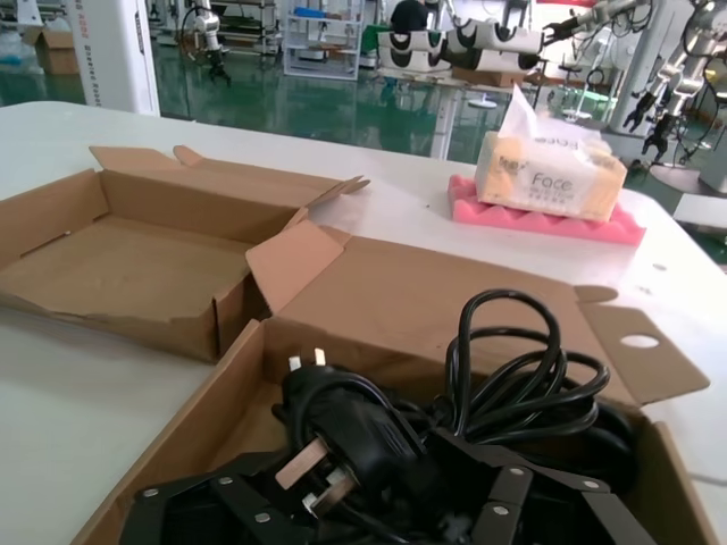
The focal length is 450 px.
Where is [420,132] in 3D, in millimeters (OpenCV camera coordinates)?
(508, -1309, 4078)

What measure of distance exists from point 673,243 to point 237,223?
1.733 ft

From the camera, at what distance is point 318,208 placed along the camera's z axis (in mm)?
563

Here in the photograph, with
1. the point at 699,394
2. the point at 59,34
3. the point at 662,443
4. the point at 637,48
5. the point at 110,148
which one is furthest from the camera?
the point at 59,34

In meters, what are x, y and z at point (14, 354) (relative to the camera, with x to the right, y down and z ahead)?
(-0.249, 0.057, 0.312)

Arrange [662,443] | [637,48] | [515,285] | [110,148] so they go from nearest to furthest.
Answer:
[662,443] → [515,285] → [110,148] → [637,48]

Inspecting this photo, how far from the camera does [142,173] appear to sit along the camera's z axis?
493mm

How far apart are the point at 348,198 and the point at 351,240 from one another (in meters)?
0.140

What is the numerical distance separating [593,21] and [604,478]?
317.5 centimetres

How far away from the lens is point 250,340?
0.275m

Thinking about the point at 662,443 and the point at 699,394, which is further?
the point at 699,394

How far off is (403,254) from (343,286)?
0.110m

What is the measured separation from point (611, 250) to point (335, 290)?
0.362 m

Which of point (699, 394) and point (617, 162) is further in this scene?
point (617, 162)

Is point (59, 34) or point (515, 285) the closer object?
point (515, 285)

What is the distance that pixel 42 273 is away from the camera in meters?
0.388

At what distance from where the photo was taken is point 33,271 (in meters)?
0.388

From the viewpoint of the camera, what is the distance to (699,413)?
12.28 inches

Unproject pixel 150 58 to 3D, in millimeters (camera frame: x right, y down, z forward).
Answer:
(-1082, -1090, 2217)

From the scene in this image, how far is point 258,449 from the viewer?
10.35 inches

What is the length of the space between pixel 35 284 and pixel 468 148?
11.715 feet

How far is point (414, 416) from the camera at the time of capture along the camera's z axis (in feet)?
0.743

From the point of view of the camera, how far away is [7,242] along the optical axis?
1.280 feet
